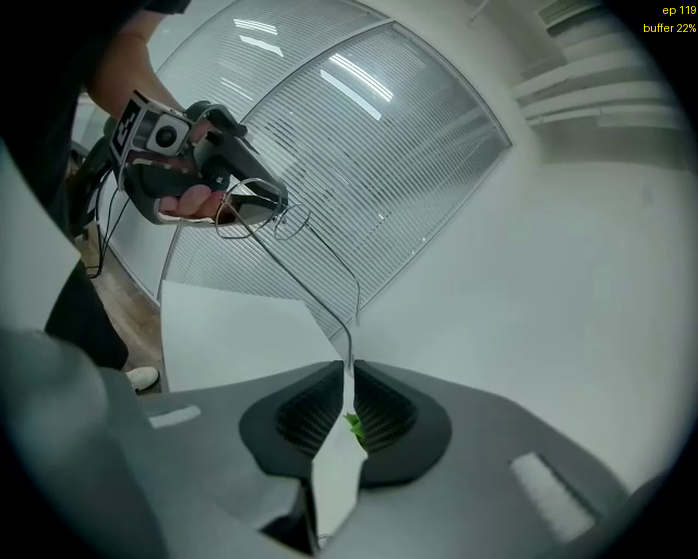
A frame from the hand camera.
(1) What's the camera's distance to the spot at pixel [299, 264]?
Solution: Its depth is about 774mm.
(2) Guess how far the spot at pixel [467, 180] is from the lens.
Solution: About 685mm.
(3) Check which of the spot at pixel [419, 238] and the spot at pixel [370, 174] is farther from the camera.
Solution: The more distant is the spot at pixel [419, 238].
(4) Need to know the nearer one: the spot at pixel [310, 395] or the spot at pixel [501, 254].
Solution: Closer: the spot at pixel [310, 395]
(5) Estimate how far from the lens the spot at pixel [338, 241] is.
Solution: Somewhere near 767mm.
